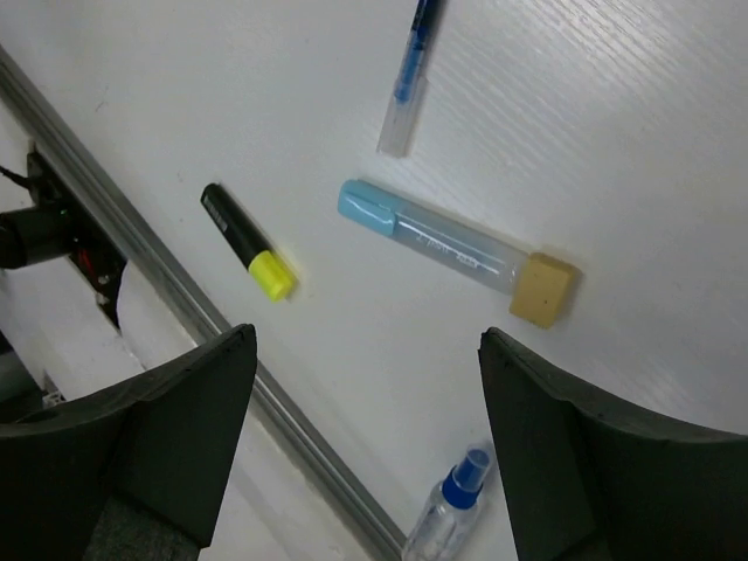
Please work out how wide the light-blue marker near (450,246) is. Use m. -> ~0.024 m
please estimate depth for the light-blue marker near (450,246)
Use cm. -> ~24.5 cm
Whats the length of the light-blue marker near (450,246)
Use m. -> ~0.115 m
